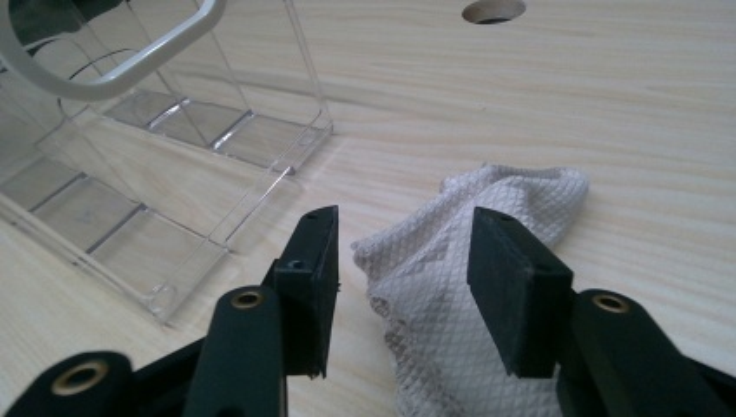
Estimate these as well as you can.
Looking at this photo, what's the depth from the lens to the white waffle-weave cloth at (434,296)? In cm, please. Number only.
12.2
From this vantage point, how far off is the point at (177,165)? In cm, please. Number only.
25.6
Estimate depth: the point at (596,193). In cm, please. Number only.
17.0
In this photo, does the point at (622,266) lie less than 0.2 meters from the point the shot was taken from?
yes
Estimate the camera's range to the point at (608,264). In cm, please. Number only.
14.8
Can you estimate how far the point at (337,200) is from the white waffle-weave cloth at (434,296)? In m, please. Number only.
0.094
